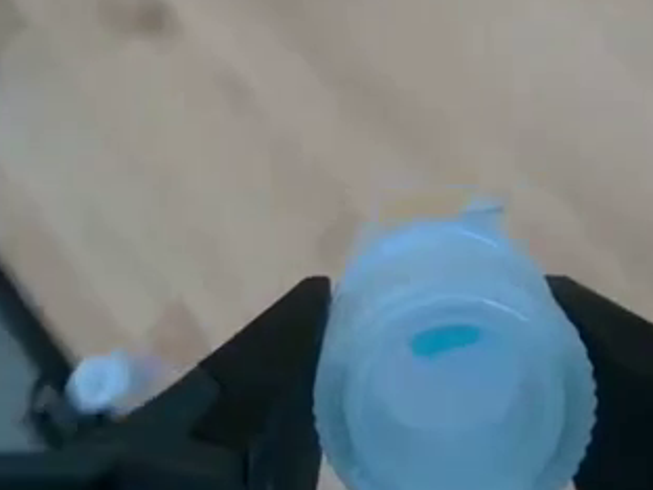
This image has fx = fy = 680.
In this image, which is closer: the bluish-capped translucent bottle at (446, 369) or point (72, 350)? Should be the bluish-capped translucent bottle at (446, 369).
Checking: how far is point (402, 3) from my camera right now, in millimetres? Its depth is about 453 millimetres.
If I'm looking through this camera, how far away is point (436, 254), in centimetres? It's about 8.5 centimetres away.
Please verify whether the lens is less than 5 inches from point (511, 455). yes
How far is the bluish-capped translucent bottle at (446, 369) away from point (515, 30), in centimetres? Best guess: 39.5 centimetres.
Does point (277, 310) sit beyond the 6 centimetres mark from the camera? yes
